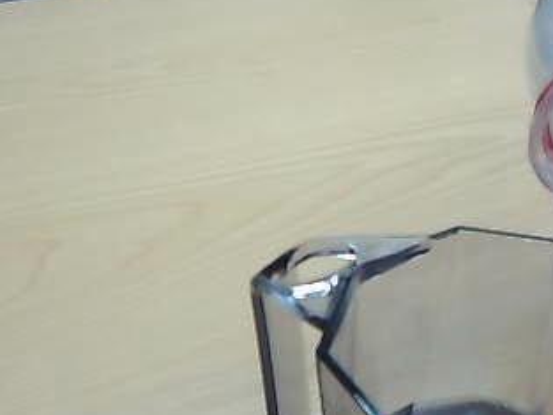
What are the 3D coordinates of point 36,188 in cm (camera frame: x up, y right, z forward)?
(1.0, -12.5, 42.8)

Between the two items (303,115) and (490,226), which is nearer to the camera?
(490,226)

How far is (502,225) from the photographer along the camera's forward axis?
385mm

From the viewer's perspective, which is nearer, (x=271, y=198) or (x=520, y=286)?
(x=520, y=286)

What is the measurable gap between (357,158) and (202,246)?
114 millimetres

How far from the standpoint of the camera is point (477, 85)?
0.520 meters

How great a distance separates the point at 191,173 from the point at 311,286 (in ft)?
0.843

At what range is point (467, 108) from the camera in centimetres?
49.3

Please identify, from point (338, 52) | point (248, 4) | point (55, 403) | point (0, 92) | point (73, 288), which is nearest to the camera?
point (55, 403)

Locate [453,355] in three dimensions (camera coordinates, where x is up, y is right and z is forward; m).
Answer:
(-0.040, 0.048, 0.213)

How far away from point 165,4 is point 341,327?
54.9cm

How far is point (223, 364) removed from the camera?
0.309 m

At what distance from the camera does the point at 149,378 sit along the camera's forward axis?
11.98 inches

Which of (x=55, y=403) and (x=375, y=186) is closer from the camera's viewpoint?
(x=55, y=403)

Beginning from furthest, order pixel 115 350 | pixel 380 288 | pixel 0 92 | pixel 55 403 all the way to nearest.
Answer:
1. pixel 0 92
2. pixel 115 350
3. pixel 55 403
4. pixel 380 288

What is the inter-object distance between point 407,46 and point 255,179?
212mm

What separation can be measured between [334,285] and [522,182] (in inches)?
10.19

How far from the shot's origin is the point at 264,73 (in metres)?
0.550

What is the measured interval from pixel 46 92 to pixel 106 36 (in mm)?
102

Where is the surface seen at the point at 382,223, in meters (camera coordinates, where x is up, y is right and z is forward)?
(-0.008, 0.052, 0.389)

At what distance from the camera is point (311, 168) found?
0.436 m

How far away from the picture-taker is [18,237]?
390 millimetres

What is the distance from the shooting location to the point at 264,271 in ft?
0.666
